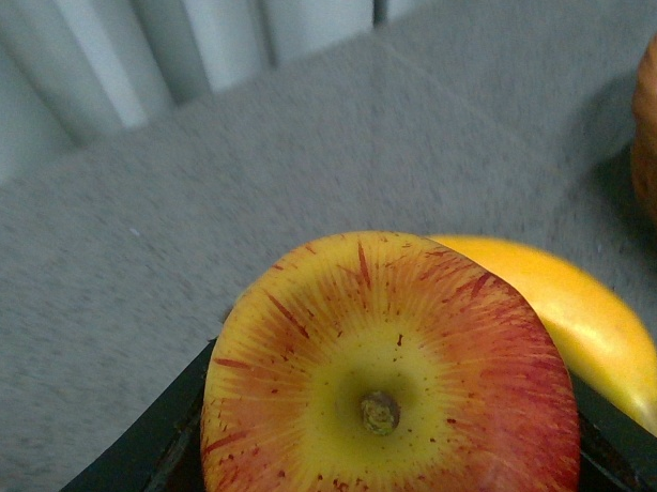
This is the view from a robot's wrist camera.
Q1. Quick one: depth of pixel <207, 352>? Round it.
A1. 3 inches from the camera.

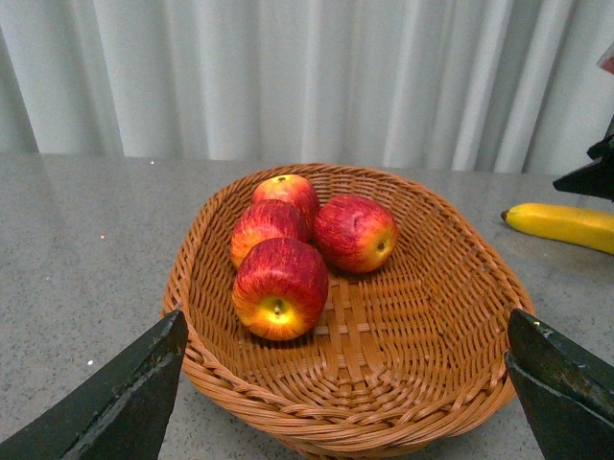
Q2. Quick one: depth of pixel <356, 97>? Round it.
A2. 25 inches from the camera.

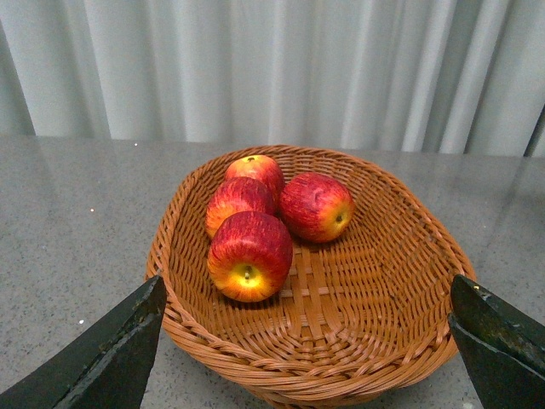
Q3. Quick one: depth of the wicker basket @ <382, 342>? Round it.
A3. 10 inches from the camera.

